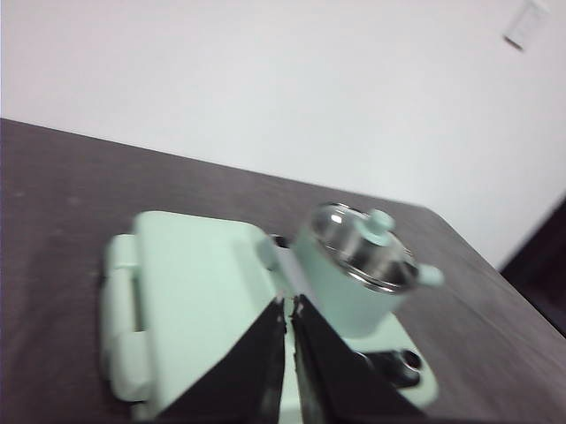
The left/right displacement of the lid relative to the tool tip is 8.0 centimetres to the right.
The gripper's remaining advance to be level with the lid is 33.9 centimetres.
